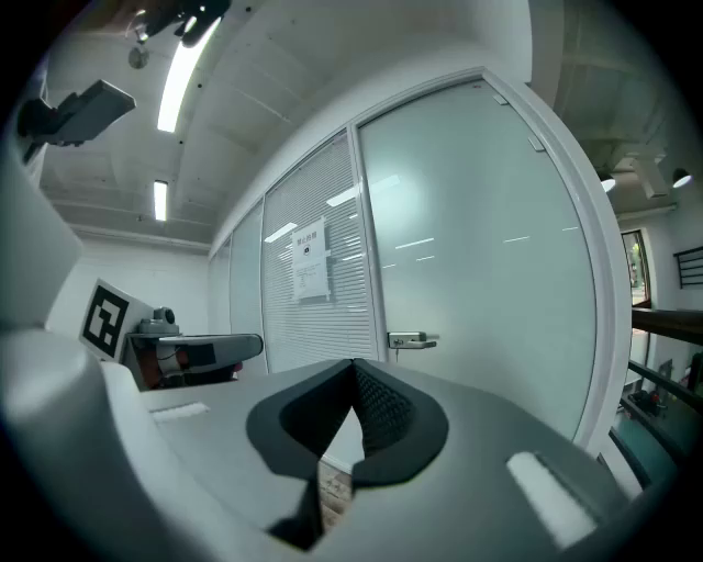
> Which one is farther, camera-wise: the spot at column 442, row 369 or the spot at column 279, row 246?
the spot at column 279, row 246
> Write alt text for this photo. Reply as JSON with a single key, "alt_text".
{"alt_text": "Fisheye view over a grey and black gripper facing a frosted glass door with a metal lever handle, next to a panel with blinds and a paper notice."}
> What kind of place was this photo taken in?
It was taken indoors, in a white-walled space beside a glass-panelled partition.
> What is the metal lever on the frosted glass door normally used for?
It is used to open and close the door.
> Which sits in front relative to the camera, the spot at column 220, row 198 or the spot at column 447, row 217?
the spot at column 447, row 217
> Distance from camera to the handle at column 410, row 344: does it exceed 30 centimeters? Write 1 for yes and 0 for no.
1
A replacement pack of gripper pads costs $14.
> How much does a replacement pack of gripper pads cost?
$14 per pack
